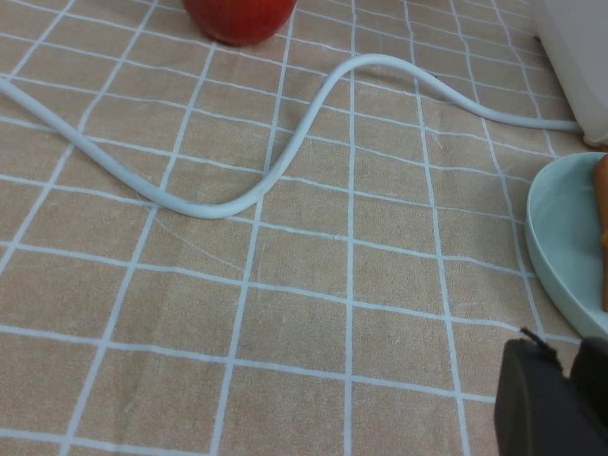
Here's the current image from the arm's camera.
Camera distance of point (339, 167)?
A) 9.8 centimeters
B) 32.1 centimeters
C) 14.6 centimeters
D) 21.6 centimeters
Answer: B
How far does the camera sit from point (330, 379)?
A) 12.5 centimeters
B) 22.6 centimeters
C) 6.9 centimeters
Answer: B
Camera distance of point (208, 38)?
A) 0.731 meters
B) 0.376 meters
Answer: B
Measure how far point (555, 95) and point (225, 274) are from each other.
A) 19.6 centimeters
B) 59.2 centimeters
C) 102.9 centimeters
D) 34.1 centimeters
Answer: D
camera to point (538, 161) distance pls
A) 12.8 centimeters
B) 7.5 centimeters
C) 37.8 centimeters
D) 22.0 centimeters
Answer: C
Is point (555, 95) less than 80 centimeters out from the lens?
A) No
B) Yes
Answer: B
